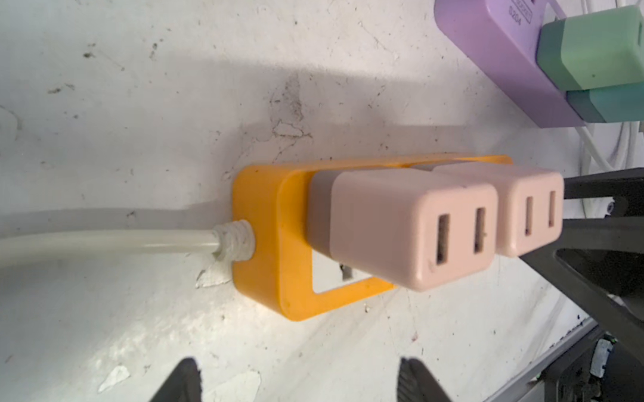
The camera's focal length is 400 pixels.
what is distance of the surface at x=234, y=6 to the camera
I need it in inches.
5.7
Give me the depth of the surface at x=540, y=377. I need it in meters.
0.348
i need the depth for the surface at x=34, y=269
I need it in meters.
0.116
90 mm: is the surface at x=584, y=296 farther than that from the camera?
Yes
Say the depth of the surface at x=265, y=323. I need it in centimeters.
17.0
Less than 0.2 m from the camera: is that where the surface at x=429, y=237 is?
Yes
